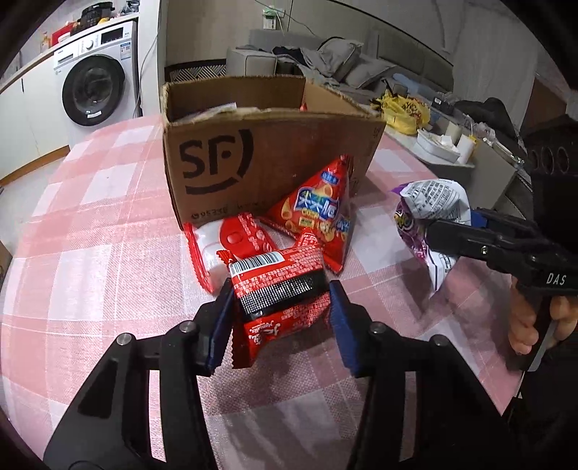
- the point at column 268, row 285 camera distance (centimeters): 11.6
- estimated depth of the point at column 396, row 82 (centimeters): 176.6
- the point at column 268, row 285 to the point at column 396, row 82 dist (centimeters): 257.6
- range to the point at column 215, row 354 (centimeters): 6.9
- est. distance the point at column 136, row 93 to the point at column 320, row 293 (centimeters): 193.4
- the point at column 136, row 93 depth value (centimeters): 121.0
- Euclidean distance the point at column 366, row 219 to the point at column 215, row 354 (centimeters): 24.4
- the point at column 366, row 219 distance from viewpoint (centimeters): 26.8
